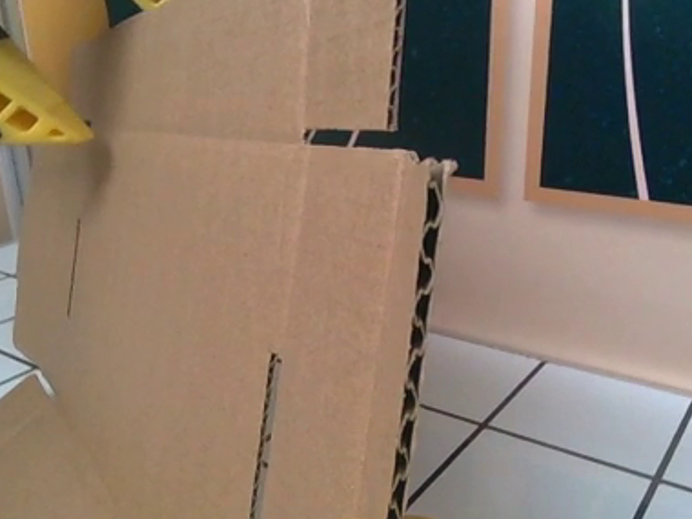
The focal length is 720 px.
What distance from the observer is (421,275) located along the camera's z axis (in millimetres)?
90

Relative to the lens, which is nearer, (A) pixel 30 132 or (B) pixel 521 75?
(A) pixel 30 132

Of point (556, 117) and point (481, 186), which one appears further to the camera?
point (481, 186)

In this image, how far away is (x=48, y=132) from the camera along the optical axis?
1.023 ft

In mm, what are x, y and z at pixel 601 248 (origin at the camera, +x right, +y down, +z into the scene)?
(177, -7, 493)

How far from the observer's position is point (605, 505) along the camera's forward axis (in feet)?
1.14

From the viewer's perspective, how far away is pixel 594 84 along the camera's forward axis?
46.9cm

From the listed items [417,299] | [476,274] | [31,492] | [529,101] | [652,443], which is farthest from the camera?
[476,274]

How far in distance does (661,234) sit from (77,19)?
611 millimetres

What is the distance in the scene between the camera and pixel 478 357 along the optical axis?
1.656 ft

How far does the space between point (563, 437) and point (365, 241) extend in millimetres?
340

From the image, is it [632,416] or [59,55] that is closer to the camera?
[632,416]

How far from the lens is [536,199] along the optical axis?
513 millimetres

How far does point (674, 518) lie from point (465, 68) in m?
0.33

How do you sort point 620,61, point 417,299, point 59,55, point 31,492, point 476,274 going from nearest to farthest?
1. point 417,299
2. point 31,492
3. point 620,61
4. point 476,274
5. point 59,55

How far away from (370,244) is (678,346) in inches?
17.13

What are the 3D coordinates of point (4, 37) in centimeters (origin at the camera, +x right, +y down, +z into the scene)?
(-14.9, -9.7, 32.2)

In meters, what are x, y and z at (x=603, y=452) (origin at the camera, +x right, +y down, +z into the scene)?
(0.143, 0.107, 0.391)

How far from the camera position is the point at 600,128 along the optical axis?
47.5 centimetres

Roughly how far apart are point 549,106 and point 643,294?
0.469 feet

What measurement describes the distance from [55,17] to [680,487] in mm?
740

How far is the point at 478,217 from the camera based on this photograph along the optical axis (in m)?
0.54

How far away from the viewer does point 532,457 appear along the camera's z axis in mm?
388
